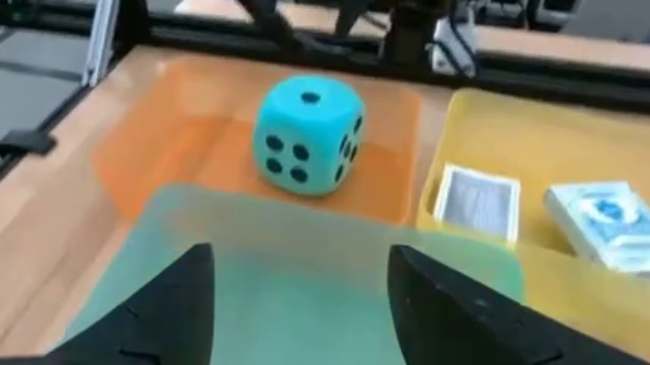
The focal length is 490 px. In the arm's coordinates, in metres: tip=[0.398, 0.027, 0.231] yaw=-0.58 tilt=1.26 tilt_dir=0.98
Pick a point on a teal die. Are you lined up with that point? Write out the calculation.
Teal die: pixel (306, 136)
Going straight down, the gripper lands: below the image
Gap right in the image: about 0.030 m
Gap up in the image: about 0.263 m
Image right, in the arm's axes = (cos(yaw), sin(yaw)) = (cos(-0.58), sin(-0.58)) = (0.836, -0.548)
Image up, in the arm's axes = (-sin(yaw), cos(yaw)) = (0.548, 0.836)
Move = gap right * image right + gap up * image up = 0.030 * (0.836, -0.548) + 0.263 * (0.548, 0.836) = (0.169, 0.203) m
Goal = tip + move = (0.398, 0.027) + (0.169, 0.203) = (0.567, 0.230) m
Length of the move = sqrt(0.169^2 + 0.203^2) = 0.264 m
Lined up (within 0.02 m)? 0.264 >= 0.02, so no
